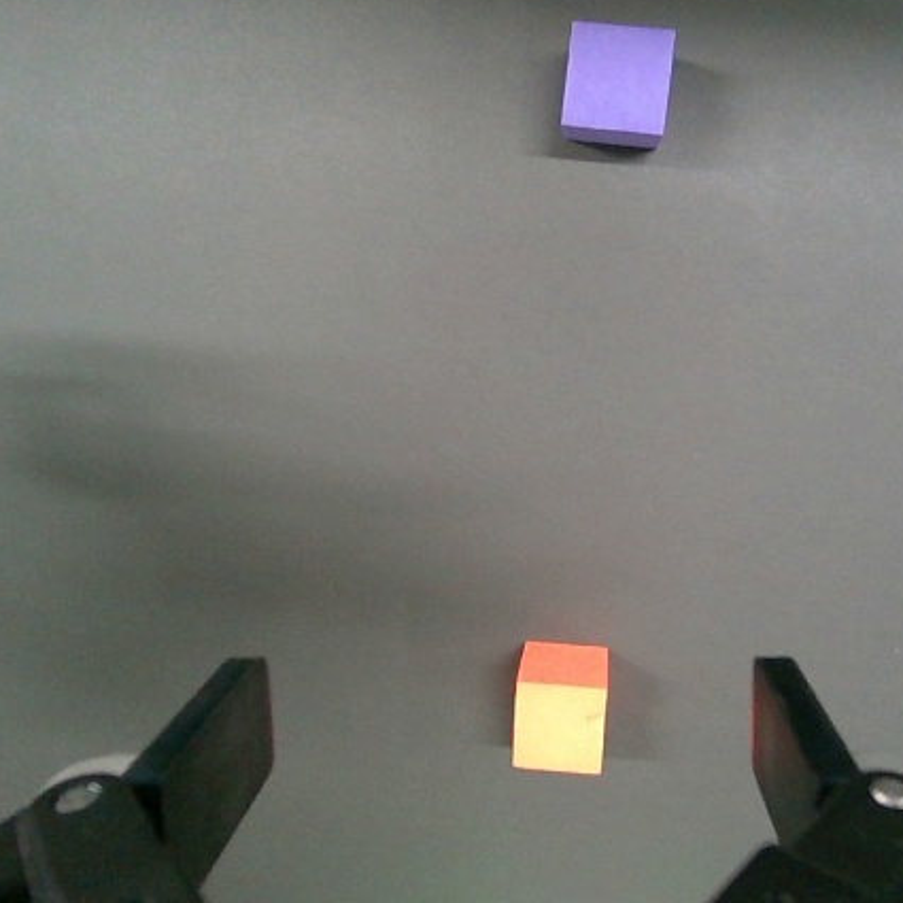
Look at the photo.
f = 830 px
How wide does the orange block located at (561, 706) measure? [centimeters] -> ~6.2 cm.
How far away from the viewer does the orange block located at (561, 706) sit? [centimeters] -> ~54.1 cm.
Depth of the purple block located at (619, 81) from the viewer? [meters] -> ~0.480 m.
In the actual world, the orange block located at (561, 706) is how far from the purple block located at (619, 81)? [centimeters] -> ~39.5 cm.
